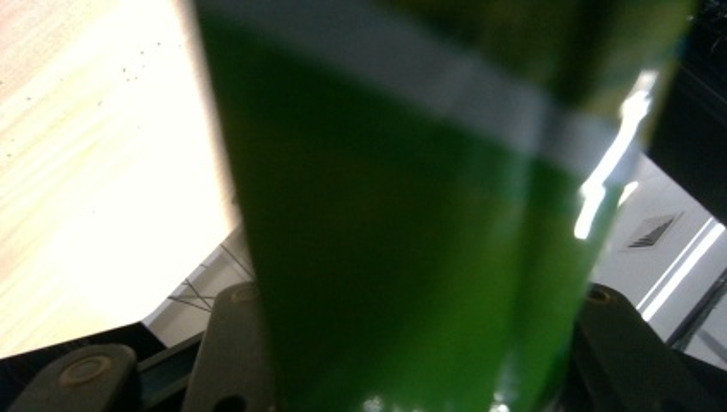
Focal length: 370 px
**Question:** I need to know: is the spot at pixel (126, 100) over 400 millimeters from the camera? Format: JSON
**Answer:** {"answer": false}

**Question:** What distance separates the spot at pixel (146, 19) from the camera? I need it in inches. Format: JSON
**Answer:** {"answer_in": 7.2}

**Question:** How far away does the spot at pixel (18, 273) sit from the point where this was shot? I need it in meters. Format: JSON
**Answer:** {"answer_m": 0.231}

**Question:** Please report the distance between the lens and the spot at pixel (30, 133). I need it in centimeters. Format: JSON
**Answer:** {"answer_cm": 17.8}

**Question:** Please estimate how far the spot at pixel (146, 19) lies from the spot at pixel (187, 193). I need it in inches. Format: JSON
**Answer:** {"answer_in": 6.1}

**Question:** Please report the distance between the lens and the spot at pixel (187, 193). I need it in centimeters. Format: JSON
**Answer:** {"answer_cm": 30.9}

